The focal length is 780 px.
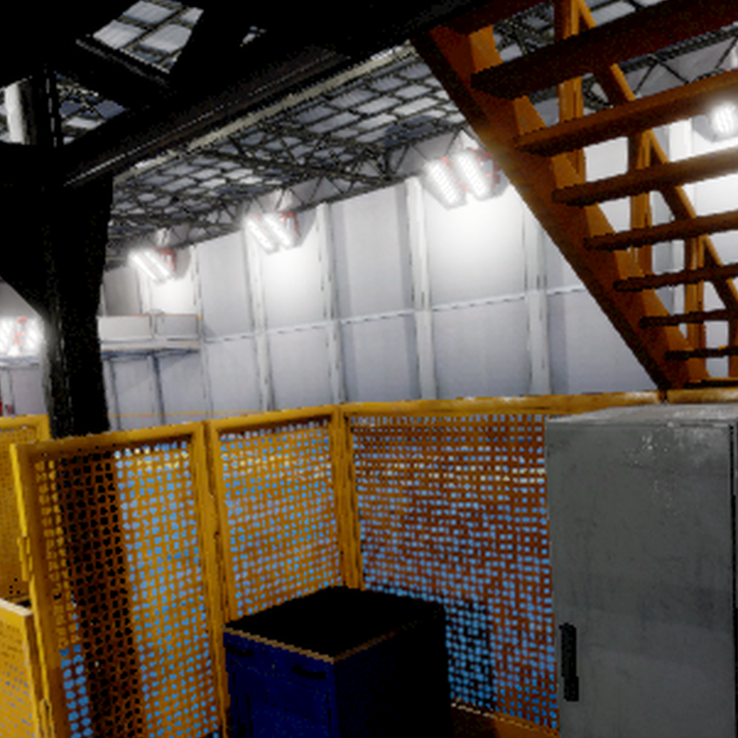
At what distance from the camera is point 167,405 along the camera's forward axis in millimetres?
35453

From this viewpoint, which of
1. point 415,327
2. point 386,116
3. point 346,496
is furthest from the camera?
point 415,327

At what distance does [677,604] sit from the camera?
2.62m

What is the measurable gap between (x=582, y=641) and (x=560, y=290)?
19.6 m

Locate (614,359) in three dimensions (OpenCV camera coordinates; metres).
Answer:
(6.35, -0.16, 20.78)

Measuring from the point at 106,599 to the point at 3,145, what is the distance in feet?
6.94

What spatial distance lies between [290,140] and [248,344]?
9288 millimetres

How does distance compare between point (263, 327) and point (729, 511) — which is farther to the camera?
point (263, 327)

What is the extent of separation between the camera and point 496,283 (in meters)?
23.1

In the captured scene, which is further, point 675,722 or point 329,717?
point 329,717

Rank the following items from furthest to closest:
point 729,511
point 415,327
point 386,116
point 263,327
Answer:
1. point 263,327
2. point 415,327
3. point 386,116
4. point 729,511

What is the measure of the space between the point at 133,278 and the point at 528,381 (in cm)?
2130

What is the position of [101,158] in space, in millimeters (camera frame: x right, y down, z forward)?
(-1203, -926, 3631)

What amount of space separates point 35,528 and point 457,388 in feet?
69.9

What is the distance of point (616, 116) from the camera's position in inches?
130

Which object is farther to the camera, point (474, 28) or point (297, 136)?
point (297, 136)

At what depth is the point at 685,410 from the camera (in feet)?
9.63

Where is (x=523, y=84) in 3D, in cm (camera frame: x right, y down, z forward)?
(63, -114, 341)

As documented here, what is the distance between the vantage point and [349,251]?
88.5 feet

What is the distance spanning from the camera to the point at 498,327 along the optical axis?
75.9ft

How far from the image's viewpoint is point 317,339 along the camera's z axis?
2827 cm

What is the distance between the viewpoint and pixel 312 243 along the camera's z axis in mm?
28166

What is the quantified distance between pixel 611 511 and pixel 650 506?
0.15 meters
